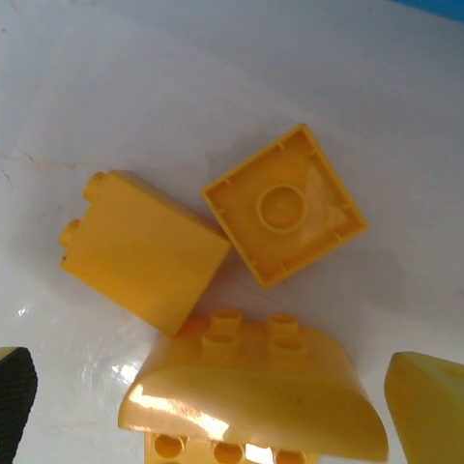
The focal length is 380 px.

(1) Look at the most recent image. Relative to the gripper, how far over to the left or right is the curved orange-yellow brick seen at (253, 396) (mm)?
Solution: 11 mm to the right
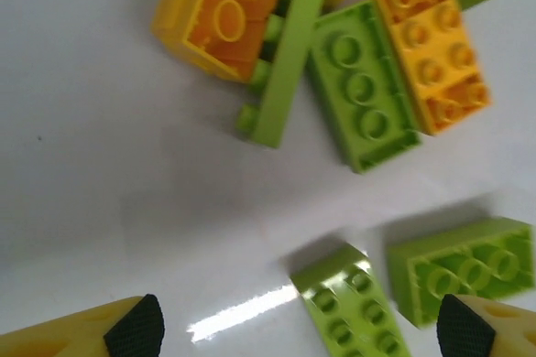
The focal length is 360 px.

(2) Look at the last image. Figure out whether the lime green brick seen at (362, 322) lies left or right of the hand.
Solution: right
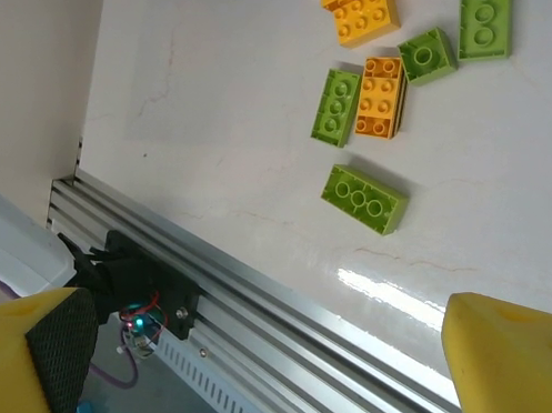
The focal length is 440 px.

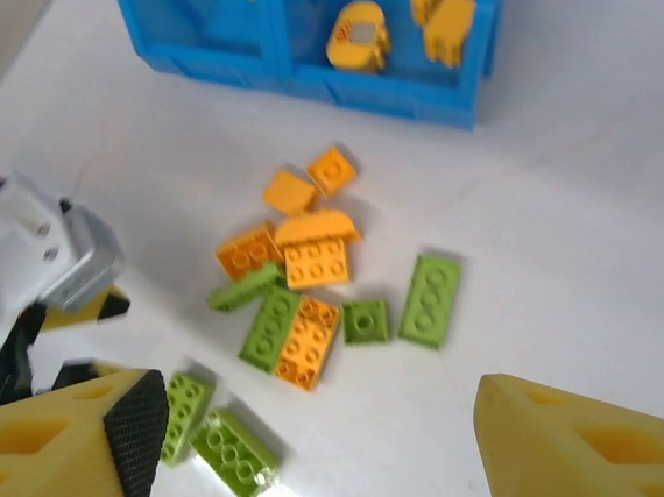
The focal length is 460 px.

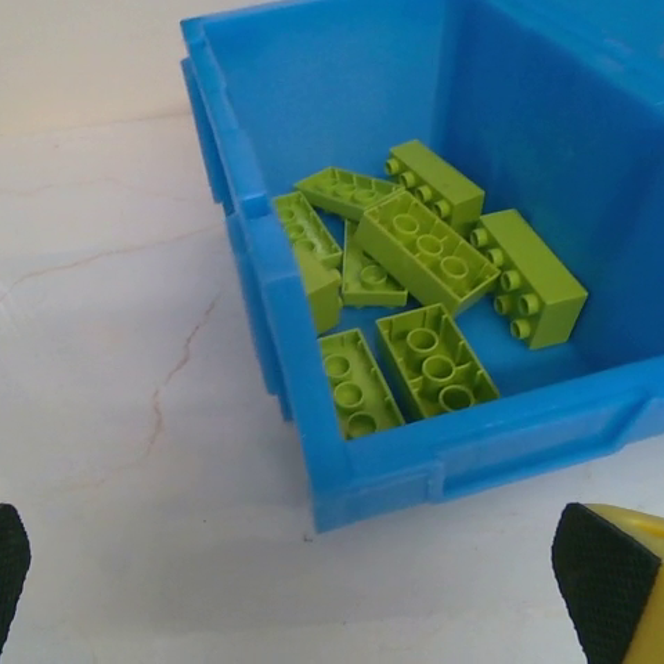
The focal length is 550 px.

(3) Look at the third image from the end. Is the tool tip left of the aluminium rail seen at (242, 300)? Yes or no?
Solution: no
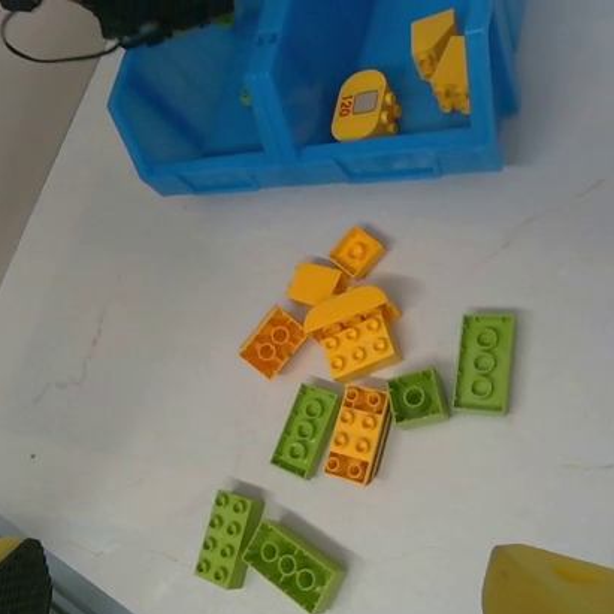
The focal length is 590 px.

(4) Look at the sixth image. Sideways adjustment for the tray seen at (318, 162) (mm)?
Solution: 41 mm to the right
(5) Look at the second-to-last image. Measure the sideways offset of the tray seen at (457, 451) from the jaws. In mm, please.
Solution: 54 mm to the right
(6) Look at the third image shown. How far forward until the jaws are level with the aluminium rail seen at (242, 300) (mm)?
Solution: ~280 mm
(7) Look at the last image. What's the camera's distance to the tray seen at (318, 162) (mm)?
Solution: ~429 mm
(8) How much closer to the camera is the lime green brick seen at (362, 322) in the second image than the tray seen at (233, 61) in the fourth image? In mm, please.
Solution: 230 mm
